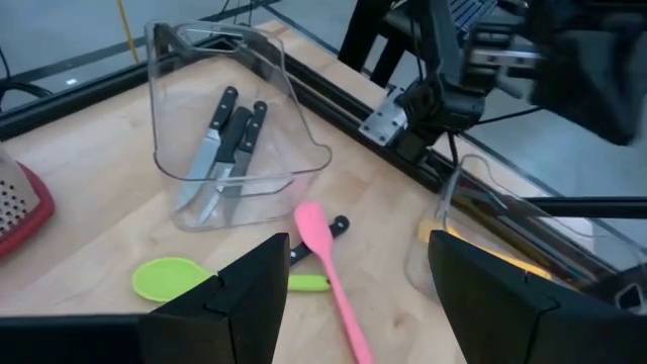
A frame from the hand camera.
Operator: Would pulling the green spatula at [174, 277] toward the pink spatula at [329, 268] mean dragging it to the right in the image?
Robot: Yes
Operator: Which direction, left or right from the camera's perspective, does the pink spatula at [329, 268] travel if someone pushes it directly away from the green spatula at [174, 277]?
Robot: Right
